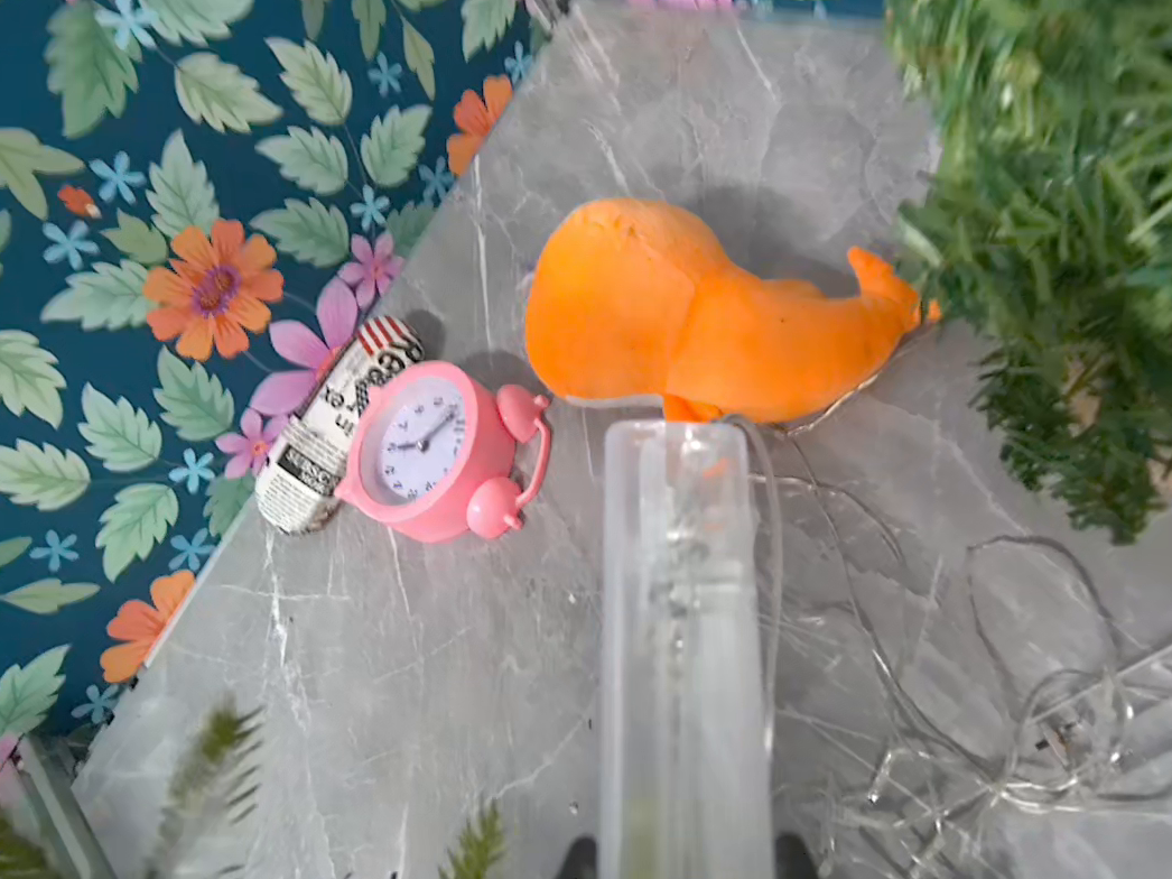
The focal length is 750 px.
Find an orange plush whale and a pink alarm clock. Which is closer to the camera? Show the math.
Orange plush whale: pixel (649, 320), depth: about 38.5 cm
Pink alarm clock: pixel (440, 432), depth: about 49.3 cm
Compare the depths: 38.5 < 49.3
Closer to the camera: orange plush whale
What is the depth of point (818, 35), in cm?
53.1
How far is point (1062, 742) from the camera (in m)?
0.316
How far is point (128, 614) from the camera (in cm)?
62.4
